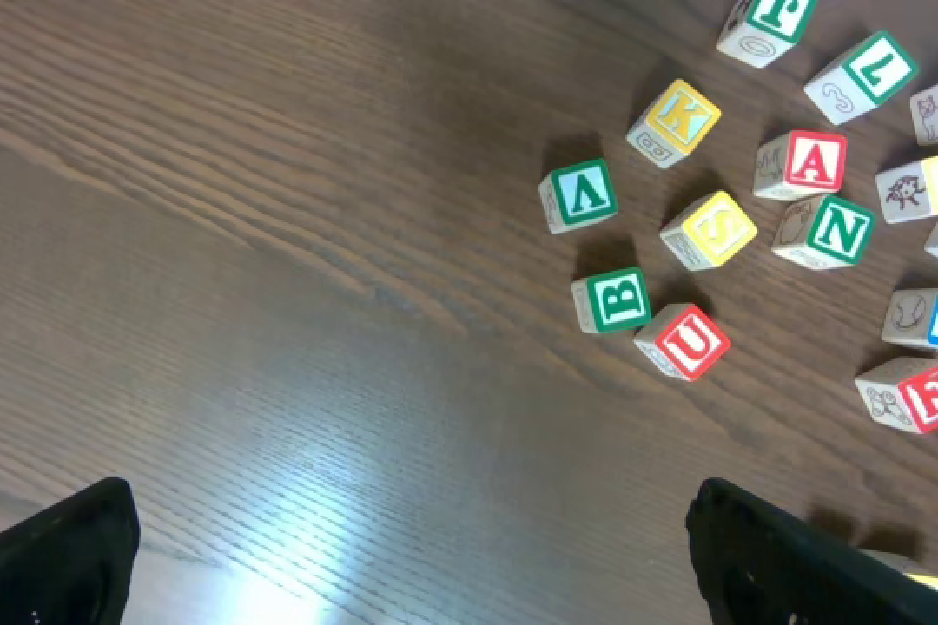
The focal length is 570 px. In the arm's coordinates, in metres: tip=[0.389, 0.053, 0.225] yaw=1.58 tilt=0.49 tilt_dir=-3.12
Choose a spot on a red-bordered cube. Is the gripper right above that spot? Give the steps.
Red-bordered cube: at (683, 341)
Where the gripper would land: (407, 384)
Offset right in the picture: about 0.144 m
Offset up in the picture: about 0.027 m
Picture right, in the arm's axes = (cos(yaw), sin(yaw)) = (cos(1.58), sin(1.58)) = (-0.009, 1.000)
Picture up, in the arm's axes = (-sin(yaw), cos(yaw)) = (-1.000, -0.009)
Move = offset right * picture right + offset up * picture up = 0.144 * (-0.009, 1.000) + 0.027 * (-1.000, -0.009) = (-0.028, 0.144) m
New position = tip + move = (0.389, 0.053) + (-0.028, 0.144) = (0.361, 0.197) m
Length of the move = sqrt((-0.028)^2 + 0.144^2) = 0.147 m
Lined up (within 0.02 m)? 0.147 >= 0.02, so no
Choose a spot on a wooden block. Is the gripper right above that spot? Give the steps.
Wooden block: at (671, 129)
Where the gripper would land: (407, 384)
Offset right in the picture: about 0.138 m
Offset up in the picture: about 0.138 m
Picture right, in the arm's axes = (cos(yaw), sin(yaw)) = (cos(1.58), sin(1.58)) = (-0.009, 1.000)
Picture up, in the arm's axes = (-sin(yaw), cos(yaw)) = (-1.000, -0.009)
Move = offset right * picture right + offset up * picture up = 0.138 * (-0.009, 1.000) + 0.138 * (-1.000, -0.009) = (-0.139, 0.137) m
New position = tip + move = (0.389, 0.053) + (-0.139, 0.137) = (0.250, 0.190) m
Length of the move = sqrt((-0.139)^2 + 0.137^2) = 0.195 m
Lined up (within 0.02 m)? 0.195 >= 0.02, so no
